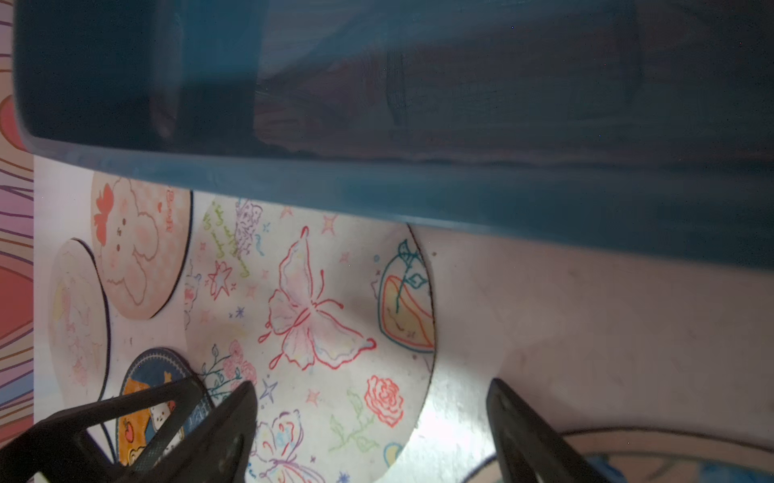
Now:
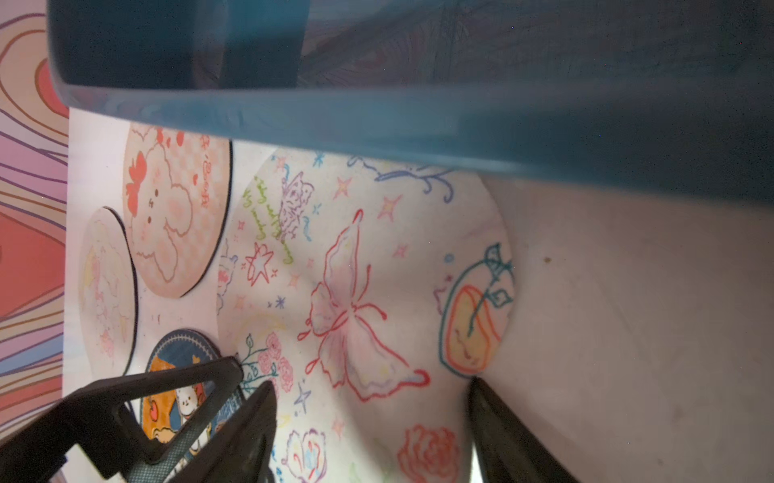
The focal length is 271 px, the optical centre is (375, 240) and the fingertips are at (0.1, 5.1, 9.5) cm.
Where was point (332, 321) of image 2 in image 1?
[294, 319]
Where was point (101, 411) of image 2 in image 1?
[62, 439]
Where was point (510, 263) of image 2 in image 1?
[417, 252]
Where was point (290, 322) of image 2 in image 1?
[250, 328]
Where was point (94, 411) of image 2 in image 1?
[54, 440]
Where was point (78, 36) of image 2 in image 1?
[42, 88]
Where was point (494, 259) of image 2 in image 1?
[405, 252]
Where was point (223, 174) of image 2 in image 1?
[184, 201]
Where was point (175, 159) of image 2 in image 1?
[140, 190]
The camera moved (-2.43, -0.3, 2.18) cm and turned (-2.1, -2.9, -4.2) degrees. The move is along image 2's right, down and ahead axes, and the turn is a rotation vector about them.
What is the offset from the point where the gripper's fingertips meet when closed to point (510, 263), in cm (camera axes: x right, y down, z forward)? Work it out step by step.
In image 1: (417, 252)
Lens distortion: small
With the camera's turn undone = (417, 252) rotated by (2.1, 2.9, 4.2) degrees = (430, 246)
Parallax in x = 430 - 510 = -80 px
Pixels from centre = 430 - 375 = 55 px
Depth = (focal length × move right - pixels from centre × move ahead) / parallax = (271 × (-2.43) - 55 × 2.18) / (-80) = (-658.53 - 119.9) / (-80) = -778.43 / (-80) = 9.7 cm
Right of the camera = (x - centre x) × depth / focal length = (510 - 375) × 9.7 / 271 = 4.8 cm
Down from the camera = (y - centre y) × depth / focal length = (263 - 240) × 9.7 / 271 = 0.8 cm
From the fingertips = (right, down, depth) - fingertips = (4.8, 0.8, 9.7) - (0.1, 5.1, 9.5) = (4.7, -4.3, 0.2) cm
Would closing now pinch that exact spot? no
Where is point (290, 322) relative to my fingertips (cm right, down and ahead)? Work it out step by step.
In image 1: (250, 328)
Lens distortion: small
With the camera's turn undone = (250, 328) rotated by (2.1, 2.9, 4.2) degrees = (262, 307)
Parallax in x = 262 - 290 = -28 px
Pixels from centre = 262 - 375 = -113 px
Depth = (focal length × move right - pixels from centre × move ahead) / parallax = (271 × (-2.43) - (-113) × 2.18) / (-28) = (-658.53 - (-246.34)) / (-28) = -412.19 / (-28) = 14.7 cm
Right of the camera ≈ -4.6 cm
Down from the camera ≈ 4.2 cm
From the fingertips = (right, down, depth) - fingertips = (-4.6, 4.2, 14.7) - (0.1, 5.1, 9.5) = (-4.7, -0.9, 5.2) cm
Would closing now pinch that exact spot? no
